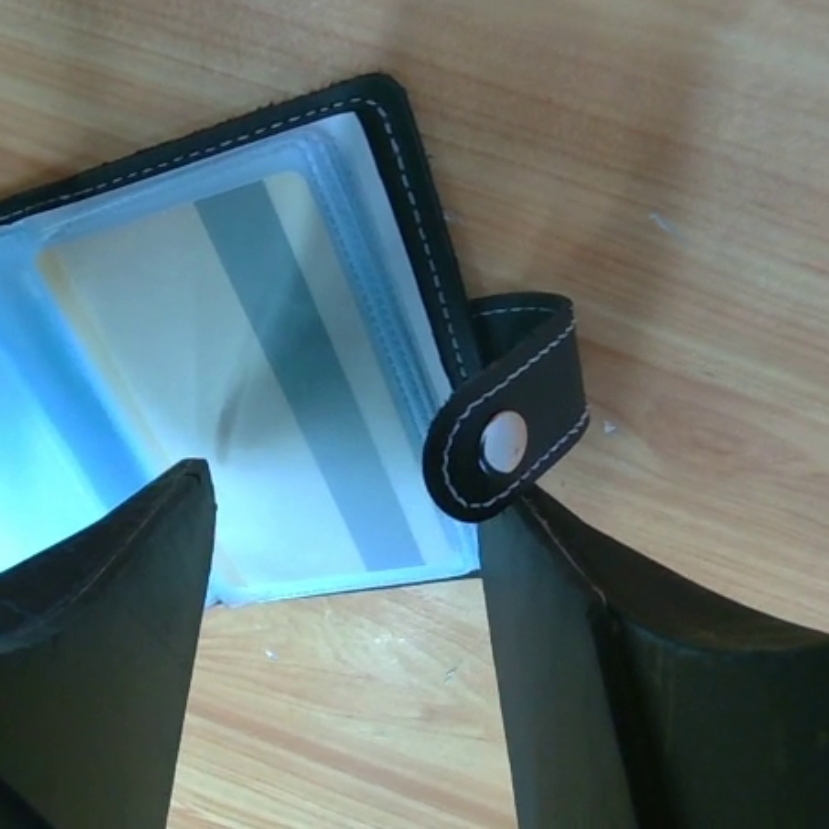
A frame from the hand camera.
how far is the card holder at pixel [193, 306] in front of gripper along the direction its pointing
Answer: 2.1 centimetres.
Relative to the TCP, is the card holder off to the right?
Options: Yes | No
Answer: No
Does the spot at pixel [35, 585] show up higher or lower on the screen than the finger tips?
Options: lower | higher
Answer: lower
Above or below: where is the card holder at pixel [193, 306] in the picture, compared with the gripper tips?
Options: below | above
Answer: above
